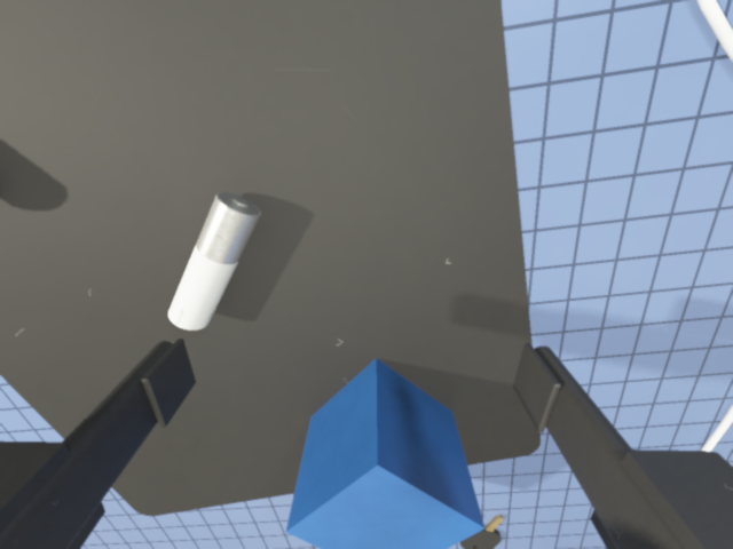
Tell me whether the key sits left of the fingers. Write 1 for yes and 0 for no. 0
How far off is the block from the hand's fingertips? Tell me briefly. Measured from the fingertips, the block is 5.5 cm away.
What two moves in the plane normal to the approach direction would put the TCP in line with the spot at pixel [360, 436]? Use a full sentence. You point straight at the spot at pixel [360, 436] after moving 0.1 cm to the right and 6.0 cm down.
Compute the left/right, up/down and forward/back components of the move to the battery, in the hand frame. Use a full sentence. In the tool frame, the battery is offset from the fingertips by 6.0 cm to the left, 1.3 cm up and 4.7 cm forward.
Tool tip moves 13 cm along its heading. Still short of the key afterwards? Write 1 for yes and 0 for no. 0
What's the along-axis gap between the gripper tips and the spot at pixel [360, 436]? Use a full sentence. Depth-wise, along the approach, the spot at pixel [360, 436] lies in front of the fingers by 2.1 cm.
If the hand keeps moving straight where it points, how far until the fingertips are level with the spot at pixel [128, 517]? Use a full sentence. The approach-axis offset between the TCP and the spot at pixel [128, 517] is 6.4 cm.
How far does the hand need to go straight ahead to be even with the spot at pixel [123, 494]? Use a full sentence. Projected onto the approach axis, the distance from the fingertips to the spot at pixel [123, 494] comes to 6.4 cm.
